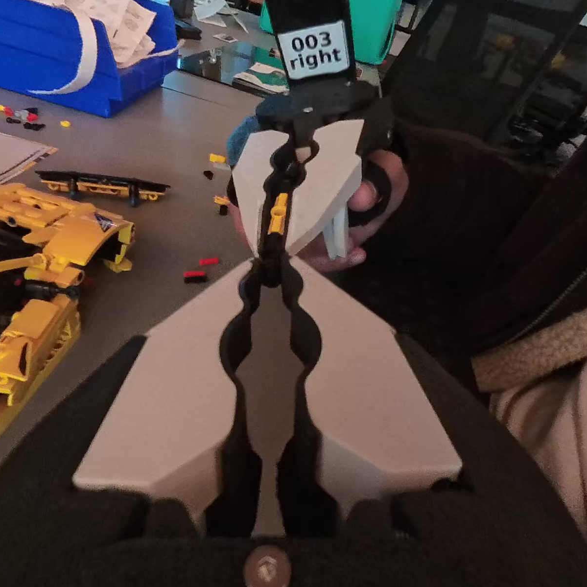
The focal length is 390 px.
The spot at (479,274) — depth?
A: 0.609 metres
B: 0.341 metres
B

I'd like the distance from the camera to the spot at (510,499).
A: 0.089 metres
B: 0.063 metres
C: 0.126 metres
B

Estimate the camera's range to the spot at (306,81).
A: 0.501 metres
B: 0.970 metres
C: 0.258 metres
C

